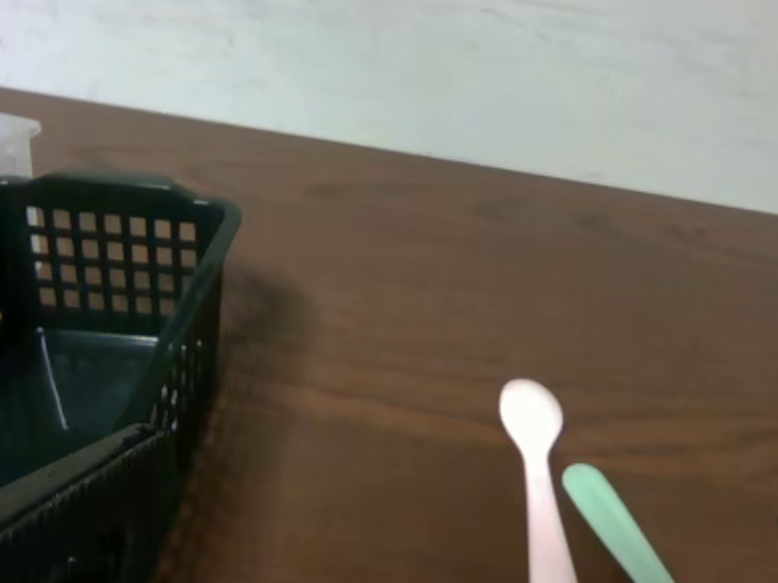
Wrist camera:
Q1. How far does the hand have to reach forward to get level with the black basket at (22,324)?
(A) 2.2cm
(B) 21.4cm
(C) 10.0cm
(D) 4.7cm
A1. B

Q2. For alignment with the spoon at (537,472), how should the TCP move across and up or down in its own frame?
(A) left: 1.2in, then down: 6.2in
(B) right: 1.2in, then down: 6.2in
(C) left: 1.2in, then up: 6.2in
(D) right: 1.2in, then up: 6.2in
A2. B

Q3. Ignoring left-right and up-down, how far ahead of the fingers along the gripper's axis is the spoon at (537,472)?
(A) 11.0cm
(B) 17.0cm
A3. B

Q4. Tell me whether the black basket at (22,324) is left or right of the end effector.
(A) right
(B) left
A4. B

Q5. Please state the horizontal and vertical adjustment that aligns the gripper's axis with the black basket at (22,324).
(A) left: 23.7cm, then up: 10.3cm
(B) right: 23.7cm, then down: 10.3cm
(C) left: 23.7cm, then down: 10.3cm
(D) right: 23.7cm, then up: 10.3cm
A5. C

